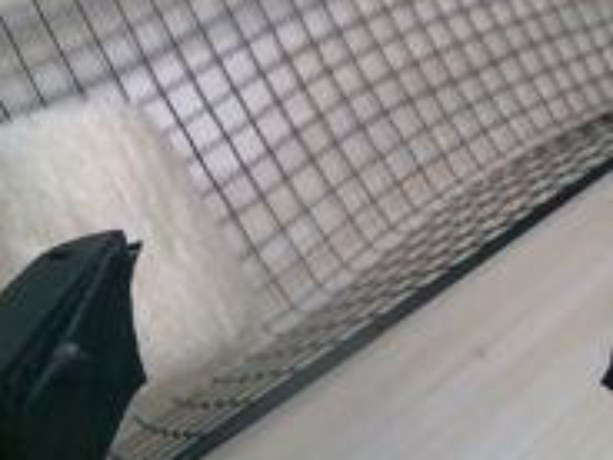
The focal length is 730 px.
With point (x=168, y=451) set to zero depth, point (x=241, y=118) sits at 10.9cm.
The camera depth at point (x=518, y=155) is 31.5cm.
As the crow flies, point (x=11, y=91) to point (x=384, y=365) is 16.0cm.
Point (x=168, y=451) lies at a distance from point (x=271, y=171) of about 13.0cm.
When point (x=248, y=68) and point (x=11, y=91) are compared by distance to the camera, the closer is point (x=11, y=91).
Point (x=384, y=365) is at a depth of 26.8cm.
